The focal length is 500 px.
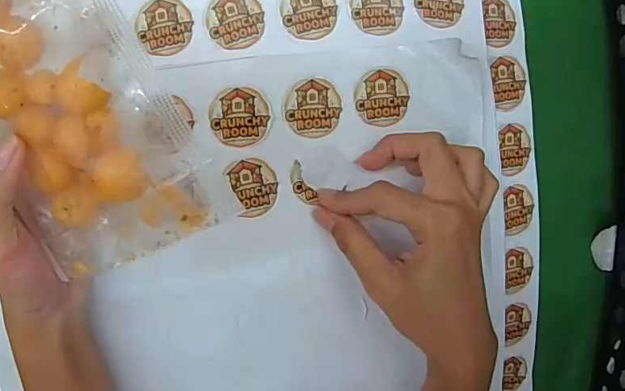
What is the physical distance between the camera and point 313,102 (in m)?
0.26

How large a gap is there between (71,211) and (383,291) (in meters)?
0.15

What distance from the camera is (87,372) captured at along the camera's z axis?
22.8 centimetres

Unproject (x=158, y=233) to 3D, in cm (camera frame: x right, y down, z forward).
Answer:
(-5.7, 1.5, 18.1)

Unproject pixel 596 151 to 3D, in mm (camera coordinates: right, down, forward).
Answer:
(198, -20, 301)

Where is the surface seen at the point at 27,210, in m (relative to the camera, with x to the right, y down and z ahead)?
(-0.119, 0.011, 0.184)

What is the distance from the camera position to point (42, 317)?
196 millimetres

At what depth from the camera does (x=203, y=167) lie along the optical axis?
256mm

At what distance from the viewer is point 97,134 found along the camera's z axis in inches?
6.28

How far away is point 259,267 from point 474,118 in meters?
0.15

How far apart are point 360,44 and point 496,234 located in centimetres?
14.0

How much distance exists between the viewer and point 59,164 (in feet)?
0.53

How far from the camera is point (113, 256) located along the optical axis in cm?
18.5

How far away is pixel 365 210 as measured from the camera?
9.66 inches

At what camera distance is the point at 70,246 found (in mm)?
182
